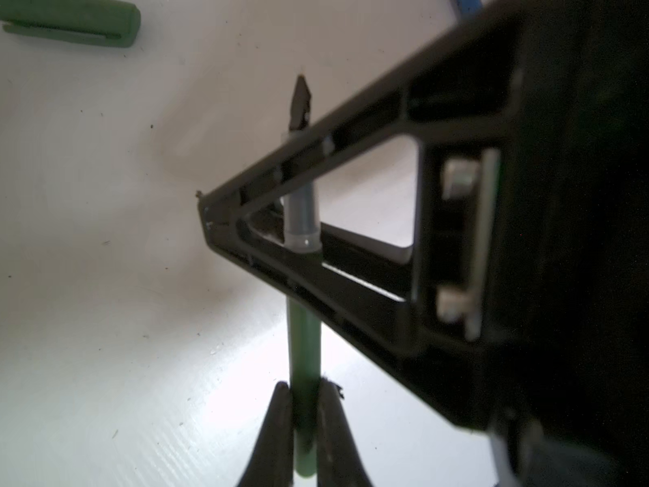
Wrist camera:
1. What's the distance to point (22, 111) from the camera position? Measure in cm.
11.2 centimetres
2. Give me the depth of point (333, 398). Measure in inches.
3.3 inches
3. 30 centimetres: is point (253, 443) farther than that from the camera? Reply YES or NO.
NO
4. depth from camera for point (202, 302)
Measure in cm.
14.0 centimetres
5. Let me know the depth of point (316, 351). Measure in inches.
3.4 inches
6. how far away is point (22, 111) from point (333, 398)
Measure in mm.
172 millimetres
